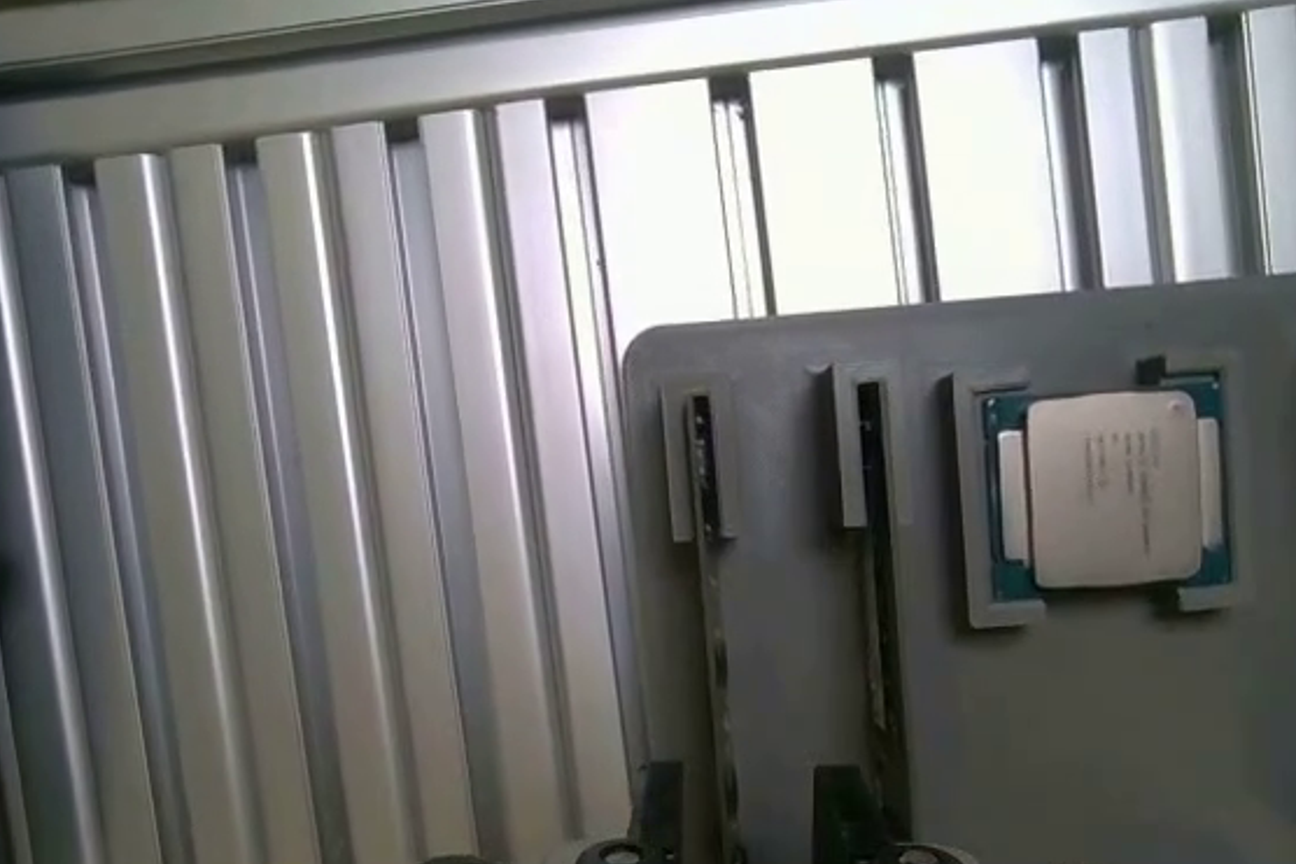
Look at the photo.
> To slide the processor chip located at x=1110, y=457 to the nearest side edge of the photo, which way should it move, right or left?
right
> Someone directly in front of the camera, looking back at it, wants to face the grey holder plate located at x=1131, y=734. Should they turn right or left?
left
